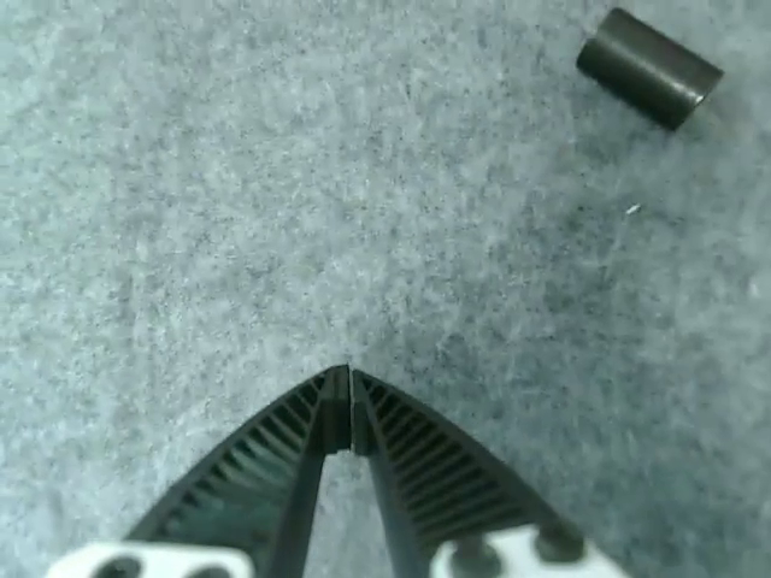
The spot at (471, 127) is zero centimetres above the table.
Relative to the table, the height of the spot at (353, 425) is three centimetres.
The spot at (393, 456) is five centimetres above the table.
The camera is fifteen centimetres above the table.
